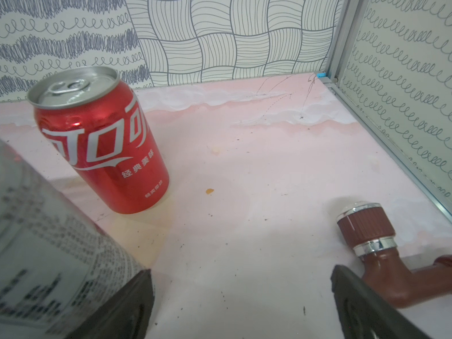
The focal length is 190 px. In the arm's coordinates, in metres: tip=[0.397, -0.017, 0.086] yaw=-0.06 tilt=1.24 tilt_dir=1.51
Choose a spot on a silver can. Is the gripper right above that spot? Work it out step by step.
Silver can: at (47, 266)
Spot straight below the gripper: (242, 310)
Gap right in the picture ~ -0.066 m
Gap up in the picture ~ -0.008 m (measured parallel to the ground, though from here the point appears above the landing spot)
Picture right, in the arm's axes = (cos(yaw), sin(yaw)) = (cos(-0.06), sin(-0.06)) = (0.998, -0.060)
Picture up, in the arm's axes = (-sin(yaw), cos(yaw)) = (0.060, 0.998)
Move = gap right * picture right + gap up * picture up = -0.066 * (0.998, -0.060) + (-0.008) * (0.060, 0.998) = (-0.066, -0.004) m
Goal = tip + move = (0.397, -0.017) + (-0.066, -0.004) = (0.331, -0.021) m
Distance to move = sqrt((-0.066)**2 + (-0.004)**2) = 0.066 m
Lined up (within 0.02 m)? 0.066 >= 0.02, so no
